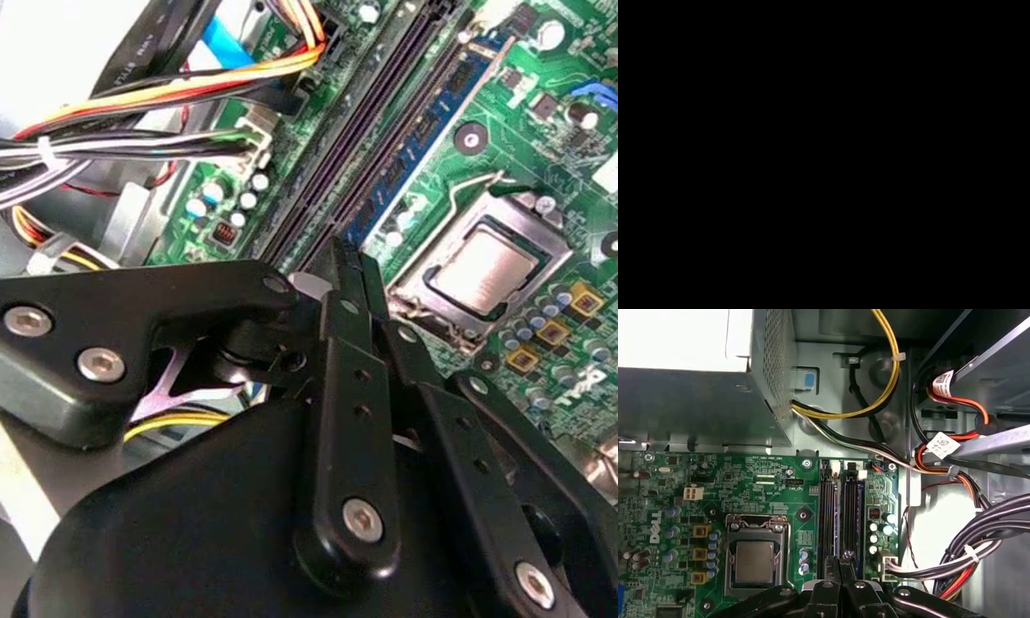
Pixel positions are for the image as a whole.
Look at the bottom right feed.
The depth at the spot at <867, 453> is 0.22 meters.
From the camera's viewpoint, the farther of the spot at <973, 461> and the processor socket located at <756, 560> is the processor socket located at <756, 560>.
Between the green motherboard located at <682, 478> and the spot at <1001, 538>, the one lying at greater depth is the green motherboard located at <682, 478>.
The distance from the camera to the spot at <842, 333> is 0.22 meters.
